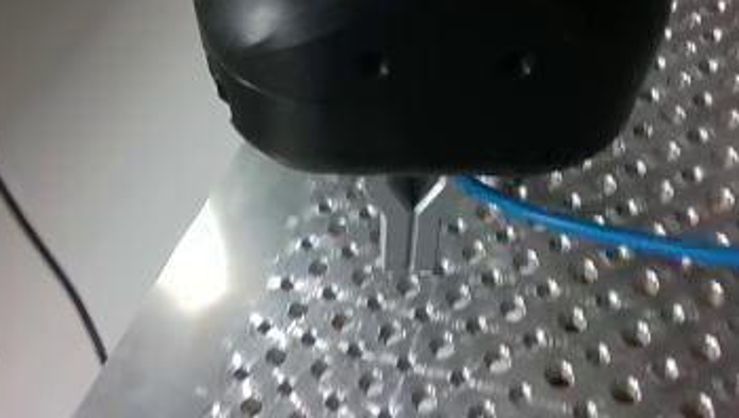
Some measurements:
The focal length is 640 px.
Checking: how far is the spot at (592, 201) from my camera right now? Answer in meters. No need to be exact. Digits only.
0.25
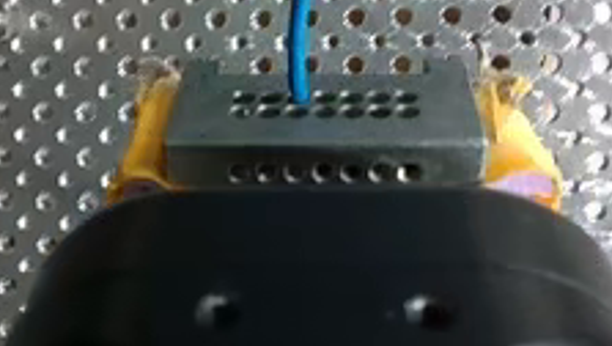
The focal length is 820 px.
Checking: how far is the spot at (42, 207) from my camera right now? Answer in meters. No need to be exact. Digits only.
0.37
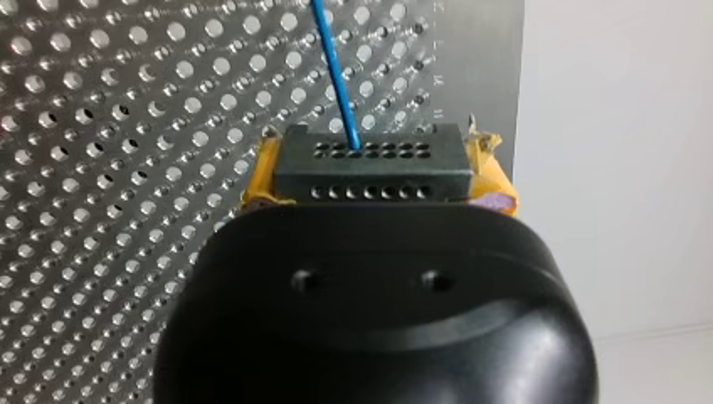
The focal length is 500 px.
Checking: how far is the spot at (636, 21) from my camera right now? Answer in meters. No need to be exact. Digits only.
1.00
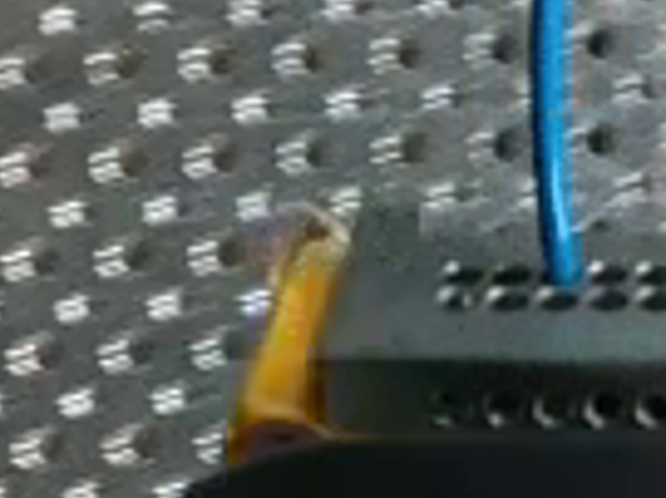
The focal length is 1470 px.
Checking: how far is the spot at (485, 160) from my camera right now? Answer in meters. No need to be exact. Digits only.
0.31
